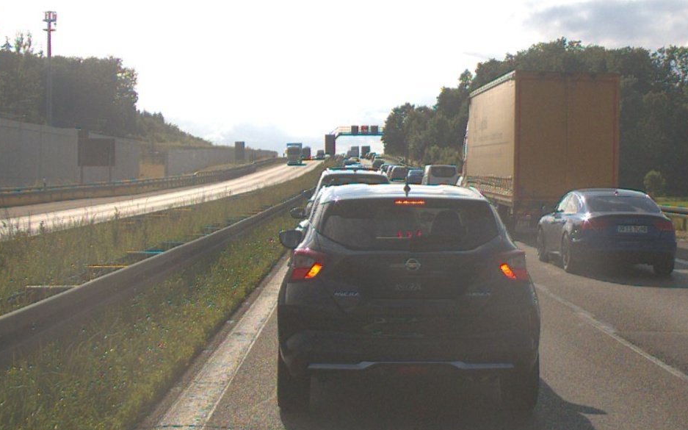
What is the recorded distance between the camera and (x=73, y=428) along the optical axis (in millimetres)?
6601

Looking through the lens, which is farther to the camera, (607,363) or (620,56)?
(620,56)

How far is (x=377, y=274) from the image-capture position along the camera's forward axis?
7420 mm

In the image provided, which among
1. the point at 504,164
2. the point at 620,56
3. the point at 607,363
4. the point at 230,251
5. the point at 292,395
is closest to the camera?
the point at 292,395

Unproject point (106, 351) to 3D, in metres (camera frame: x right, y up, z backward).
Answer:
(-1.66, -0.91, -8.44)

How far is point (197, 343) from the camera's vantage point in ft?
34.3

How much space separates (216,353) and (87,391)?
3.36m

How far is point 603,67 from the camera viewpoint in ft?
92.7

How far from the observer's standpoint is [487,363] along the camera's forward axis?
24.4 feet

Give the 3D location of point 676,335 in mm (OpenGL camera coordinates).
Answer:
(3324, -1148, -11719)

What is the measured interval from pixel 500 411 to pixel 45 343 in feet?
9.60

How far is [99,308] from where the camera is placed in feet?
30.4

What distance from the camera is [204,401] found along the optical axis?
8257 millimetres

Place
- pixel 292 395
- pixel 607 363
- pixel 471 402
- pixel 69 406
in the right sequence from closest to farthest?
pixel 69 406 → pixel 292 395 → pixel 471 402 → pixel 607 363

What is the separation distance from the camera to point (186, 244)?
1496cm

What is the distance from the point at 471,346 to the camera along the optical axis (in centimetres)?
738

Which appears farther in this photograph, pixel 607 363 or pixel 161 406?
pixel 607 363

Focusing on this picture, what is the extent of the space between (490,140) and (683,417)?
2539 cm

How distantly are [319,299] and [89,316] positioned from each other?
218cm

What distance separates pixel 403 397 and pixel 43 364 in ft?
7.83

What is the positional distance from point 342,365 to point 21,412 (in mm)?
1923

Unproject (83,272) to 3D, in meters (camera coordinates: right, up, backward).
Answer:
(-2.30, -0.48, -10.68)

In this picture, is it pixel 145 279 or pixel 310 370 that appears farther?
pixel 145 279
